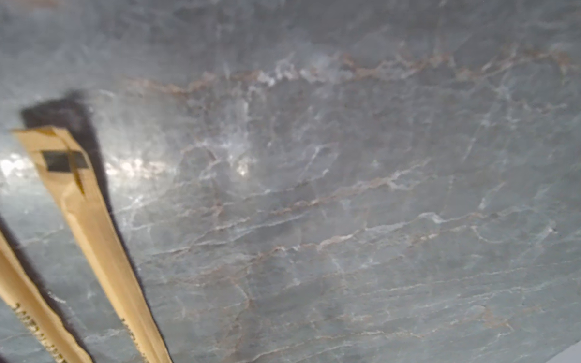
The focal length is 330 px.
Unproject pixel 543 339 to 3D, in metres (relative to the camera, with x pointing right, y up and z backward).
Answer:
(0.168, -0.101, -0.242)

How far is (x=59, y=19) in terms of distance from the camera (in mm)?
60

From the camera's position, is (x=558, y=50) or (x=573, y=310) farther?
(x=573, y=310)

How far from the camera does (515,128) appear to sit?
111 millimetres

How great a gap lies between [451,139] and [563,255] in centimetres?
10.9

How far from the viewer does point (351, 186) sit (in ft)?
0.353

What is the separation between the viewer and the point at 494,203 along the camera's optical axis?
131 mm

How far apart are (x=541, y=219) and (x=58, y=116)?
0.561 ft

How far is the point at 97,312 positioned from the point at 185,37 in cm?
10.3

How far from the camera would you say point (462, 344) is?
0.217 m

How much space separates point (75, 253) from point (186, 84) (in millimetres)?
65

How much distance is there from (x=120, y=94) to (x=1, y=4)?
0.025 m

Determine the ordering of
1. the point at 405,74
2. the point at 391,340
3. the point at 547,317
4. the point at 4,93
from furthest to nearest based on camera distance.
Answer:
1. the point at 547,317
2. the point at 391,340
3. the point at 405,74
4. the point at 4,93

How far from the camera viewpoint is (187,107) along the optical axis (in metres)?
0.077

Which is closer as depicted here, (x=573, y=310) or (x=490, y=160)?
(x=490, y=160)

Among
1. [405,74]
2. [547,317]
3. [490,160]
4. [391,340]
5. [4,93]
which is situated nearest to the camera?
[4,93]

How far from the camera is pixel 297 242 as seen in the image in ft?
0.385

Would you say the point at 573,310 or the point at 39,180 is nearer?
the point at 39,180

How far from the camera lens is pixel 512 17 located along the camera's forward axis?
0.288 ft

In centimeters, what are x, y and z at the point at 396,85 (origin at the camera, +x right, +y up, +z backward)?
(2.5, 2.2, -9.0)

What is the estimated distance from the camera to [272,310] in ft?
0.466

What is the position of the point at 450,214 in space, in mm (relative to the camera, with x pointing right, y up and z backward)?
(57, -12, -129)

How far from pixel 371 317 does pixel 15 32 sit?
0.170 metres
